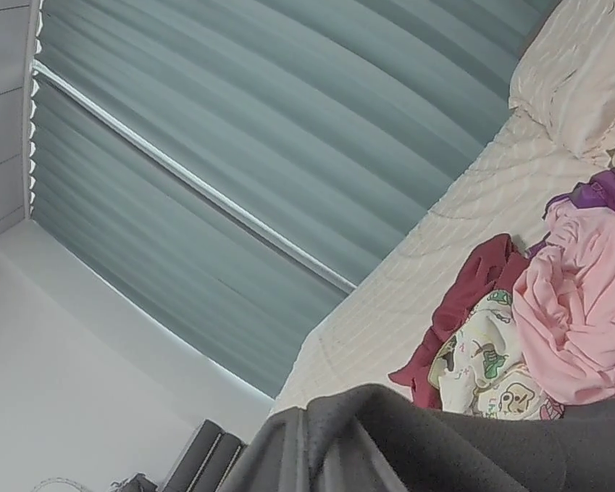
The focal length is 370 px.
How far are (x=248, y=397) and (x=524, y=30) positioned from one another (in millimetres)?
3152

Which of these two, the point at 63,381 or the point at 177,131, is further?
the point at 63,381

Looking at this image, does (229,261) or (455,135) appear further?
(229,261)

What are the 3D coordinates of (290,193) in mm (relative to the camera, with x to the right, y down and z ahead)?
(-92, -276, 1973)

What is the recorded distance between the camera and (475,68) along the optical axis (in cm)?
135.8

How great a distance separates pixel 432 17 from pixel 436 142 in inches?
21.09

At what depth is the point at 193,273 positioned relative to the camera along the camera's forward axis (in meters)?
2.61

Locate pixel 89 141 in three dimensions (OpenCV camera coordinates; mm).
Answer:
(-1482, -689, 2250)

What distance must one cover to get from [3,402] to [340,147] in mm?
3120

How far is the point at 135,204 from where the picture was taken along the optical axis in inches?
95.58

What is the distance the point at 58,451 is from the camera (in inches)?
91.83

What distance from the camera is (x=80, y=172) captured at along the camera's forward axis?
2454 millimetres

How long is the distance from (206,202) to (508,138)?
169.0 cm

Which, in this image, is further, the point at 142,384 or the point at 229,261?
the point at 142,384

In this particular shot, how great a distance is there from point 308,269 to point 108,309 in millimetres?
1907

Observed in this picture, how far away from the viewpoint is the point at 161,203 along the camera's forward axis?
2.33 metres

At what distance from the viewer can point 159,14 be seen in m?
1.62

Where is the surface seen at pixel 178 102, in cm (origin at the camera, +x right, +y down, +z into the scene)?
(-70.0, -77.0, 187.2)

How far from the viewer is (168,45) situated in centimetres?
170.2

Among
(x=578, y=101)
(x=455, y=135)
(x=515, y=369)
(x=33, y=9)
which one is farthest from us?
(x=33, y=9)

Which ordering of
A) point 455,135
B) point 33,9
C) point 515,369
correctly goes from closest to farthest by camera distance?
point 515,369 < point 455,135 < point 33,9

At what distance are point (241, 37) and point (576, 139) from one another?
4.918 ft

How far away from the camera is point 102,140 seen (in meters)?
2.21
